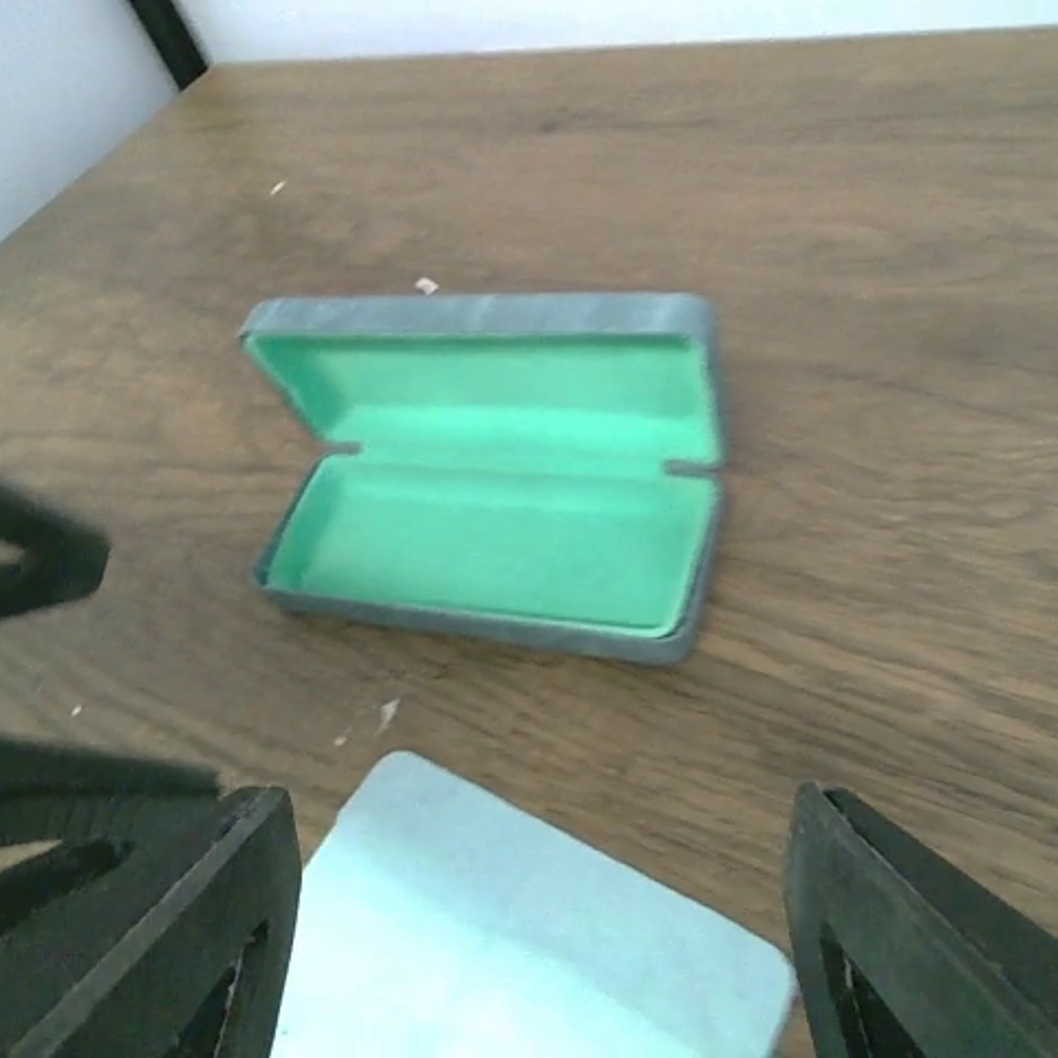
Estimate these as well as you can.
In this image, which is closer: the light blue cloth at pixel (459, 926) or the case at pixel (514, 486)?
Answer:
The light blue cloth.
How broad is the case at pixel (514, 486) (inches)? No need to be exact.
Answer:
4 in.
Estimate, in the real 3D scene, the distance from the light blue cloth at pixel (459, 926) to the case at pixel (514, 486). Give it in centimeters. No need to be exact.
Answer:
15 cm.
